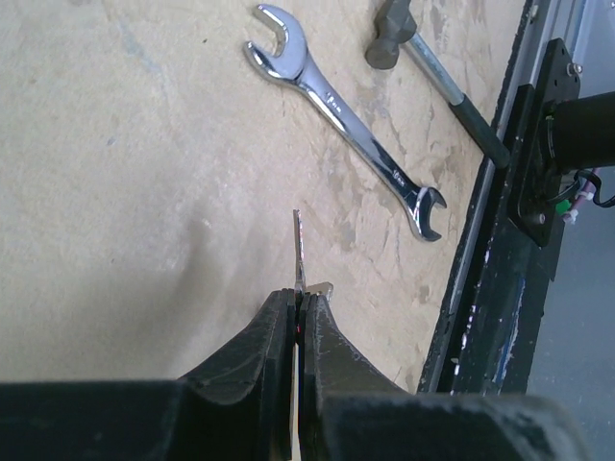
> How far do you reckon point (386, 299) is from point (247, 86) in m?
0.142m
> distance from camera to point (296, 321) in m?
0.114m
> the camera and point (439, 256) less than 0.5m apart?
yep
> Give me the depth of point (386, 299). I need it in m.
0.245m
